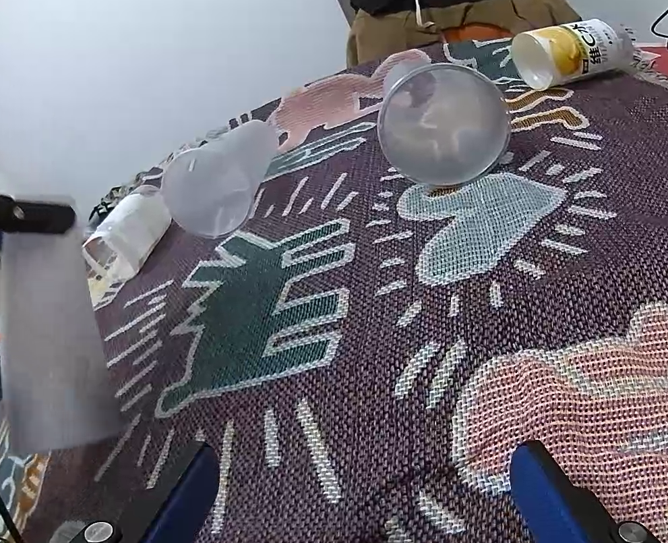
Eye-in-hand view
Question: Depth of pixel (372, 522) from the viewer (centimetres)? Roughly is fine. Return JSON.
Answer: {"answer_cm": 13}

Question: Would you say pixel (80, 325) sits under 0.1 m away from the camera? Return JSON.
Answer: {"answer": false}

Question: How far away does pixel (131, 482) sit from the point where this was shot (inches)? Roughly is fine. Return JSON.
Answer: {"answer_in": 8}

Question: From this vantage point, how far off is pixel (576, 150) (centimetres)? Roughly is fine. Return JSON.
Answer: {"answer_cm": 26}

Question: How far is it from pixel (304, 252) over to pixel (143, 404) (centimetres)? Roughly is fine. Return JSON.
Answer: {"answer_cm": 15}

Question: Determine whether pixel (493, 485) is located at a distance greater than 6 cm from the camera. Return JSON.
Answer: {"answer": true}

